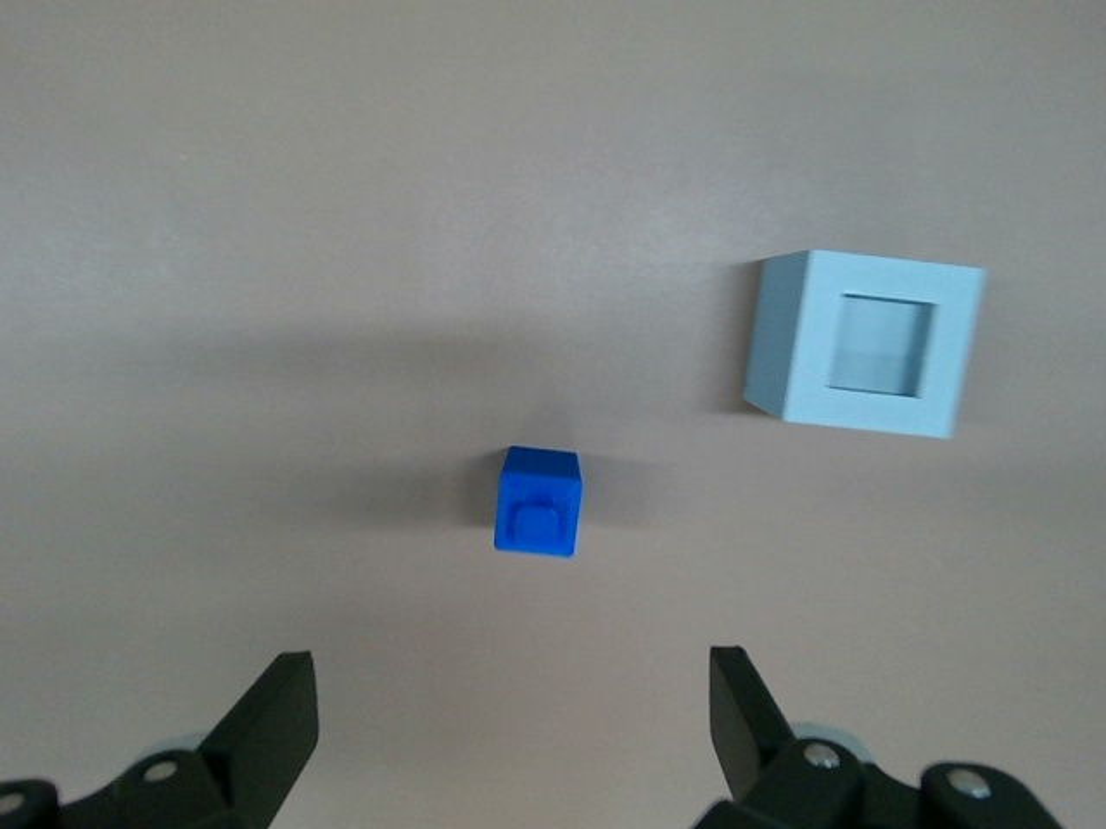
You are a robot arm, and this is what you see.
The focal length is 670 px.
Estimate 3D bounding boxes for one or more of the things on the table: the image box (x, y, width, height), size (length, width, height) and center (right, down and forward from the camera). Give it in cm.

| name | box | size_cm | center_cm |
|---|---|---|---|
| light blue box | [745, 250, 240, 187] | [9.7, 9.0, 8.2] | [17.0, -4.3, 38.7] |
| blue cube | [494, 446, 88, 110] | [4.9, 4.5, 8.1] | [-0.8, 4.8, 40.3] |

